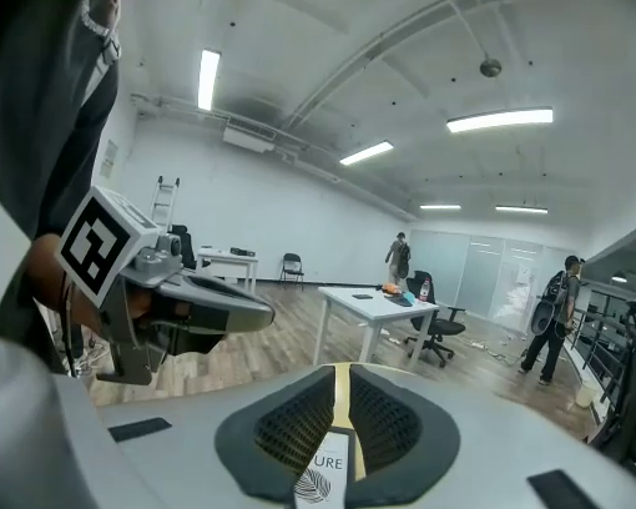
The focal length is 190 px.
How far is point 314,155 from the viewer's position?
4240mm

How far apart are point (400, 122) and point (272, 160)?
2.81 m

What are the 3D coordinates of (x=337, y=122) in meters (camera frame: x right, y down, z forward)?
(0.337, -2.731, 3.508)

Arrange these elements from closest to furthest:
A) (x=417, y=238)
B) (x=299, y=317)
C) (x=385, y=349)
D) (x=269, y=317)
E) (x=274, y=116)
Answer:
1. (x=269, y=317)
2. (x=385, y=349)
3. (x=299, y=317)
4. (x=274, y=116)
5. (x=417, y=238)

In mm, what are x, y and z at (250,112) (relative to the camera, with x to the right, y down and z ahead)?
(-1381, -2778, 3226)

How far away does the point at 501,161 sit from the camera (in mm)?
2740

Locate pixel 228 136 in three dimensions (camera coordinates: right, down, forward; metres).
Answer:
(-1.740, -2.265, 3.235)

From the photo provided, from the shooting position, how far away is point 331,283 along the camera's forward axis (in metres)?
5.25

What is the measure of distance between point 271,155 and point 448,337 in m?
5.11

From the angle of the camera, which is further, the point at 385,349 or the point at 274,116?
the point at 274,116

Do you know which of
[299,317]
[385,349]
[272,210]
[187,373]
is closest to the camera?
[187,373]

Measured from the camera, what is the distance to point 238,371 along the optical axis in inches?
52.62

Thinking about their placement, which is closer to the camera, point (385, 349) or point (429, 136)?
point (385, 349)

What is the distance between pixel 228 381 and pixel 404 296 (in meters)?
1.57

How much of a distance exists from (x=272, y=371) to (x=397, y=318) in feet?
3.66

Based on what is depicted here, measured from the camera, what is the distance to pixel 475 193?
14.545 feet

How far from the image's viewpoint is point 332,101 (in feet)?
9.51

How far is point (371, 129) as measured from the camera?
3.46m

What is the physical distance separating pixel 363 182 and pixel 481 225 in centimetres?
370.7

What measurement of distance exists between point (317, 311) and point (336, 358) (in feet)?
4.41

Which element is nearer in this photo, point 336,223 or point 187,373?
point 187,373

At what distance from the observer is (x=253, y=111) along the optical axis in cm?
316.9

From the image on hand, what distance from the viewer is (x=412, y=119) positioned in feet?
9.14
